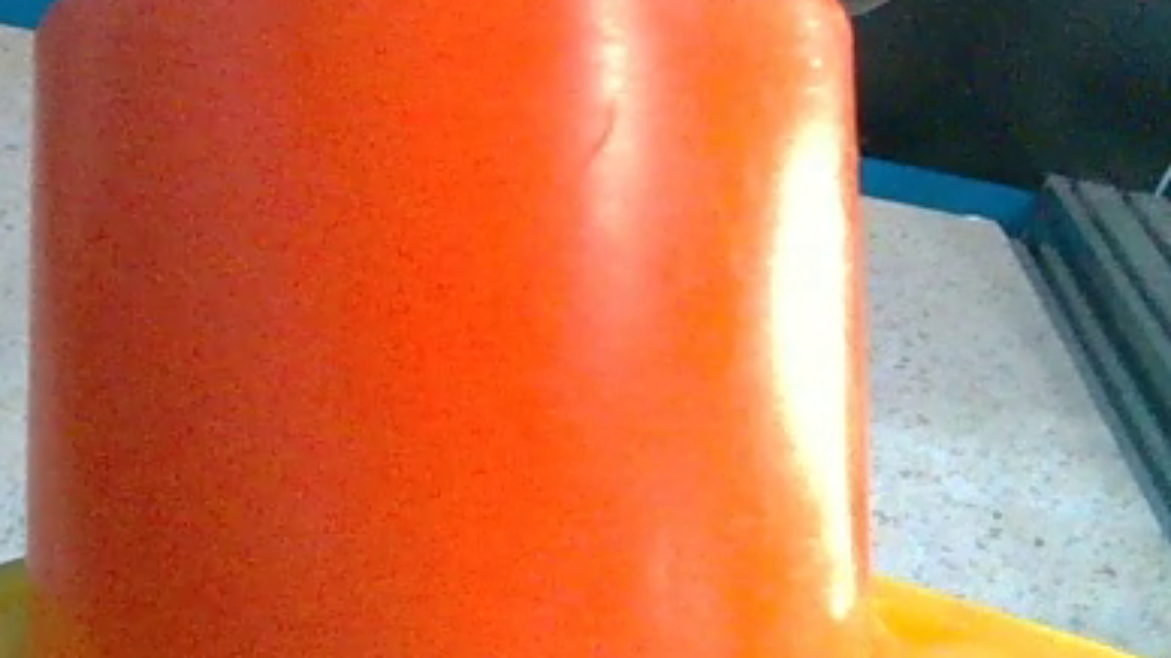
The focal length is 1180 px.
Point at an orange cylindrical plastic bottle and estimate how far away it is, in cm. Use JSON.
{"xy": [451, 390], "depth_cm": 5.3}
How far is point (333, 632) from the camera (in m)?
0.052
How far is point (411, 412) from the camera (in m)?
0.052
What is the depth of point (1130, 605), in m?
0.390
